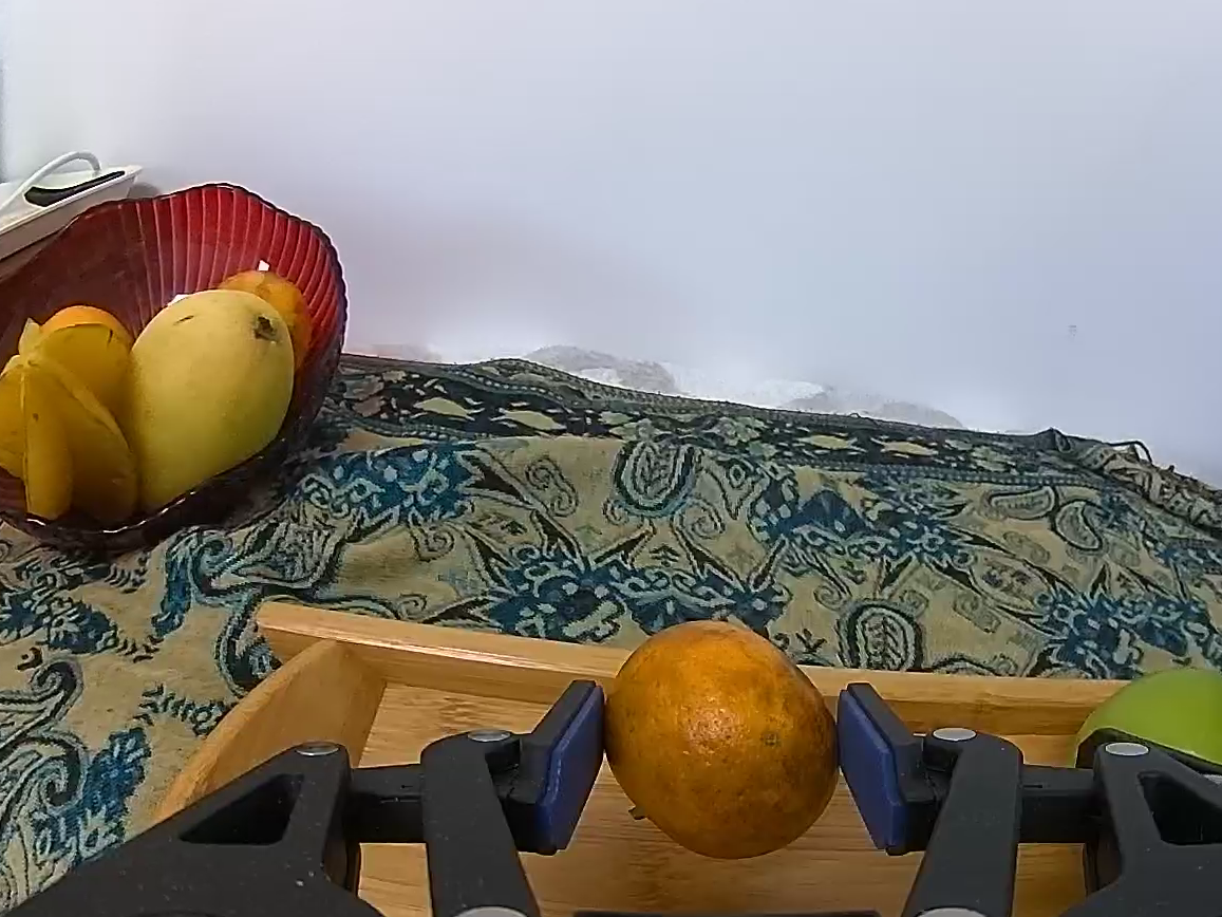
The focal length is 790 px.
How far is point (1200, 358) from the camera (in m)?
0.533
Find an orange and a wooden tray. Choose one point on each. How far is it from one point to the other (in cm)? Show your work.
Orange: pixel (720, 736), depth ≈ 13.5 cm
Wooden tray: pixel (380, 689), depth ≈ 21.6 cm
Difference in the image plane ≈ 10.3 cm
Depth difference = 21.6 - 13.5 = 8.1 cm
Distance = √(difference in the image plane² + depth difference²) = √(10.3² + 8.1²) = 13.1 cm
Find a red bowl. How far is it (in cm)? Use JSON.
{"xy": [128, 255], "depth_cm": 33.2}
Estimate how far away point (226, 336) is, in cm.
25.6
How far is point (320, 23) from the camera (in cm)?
39.1
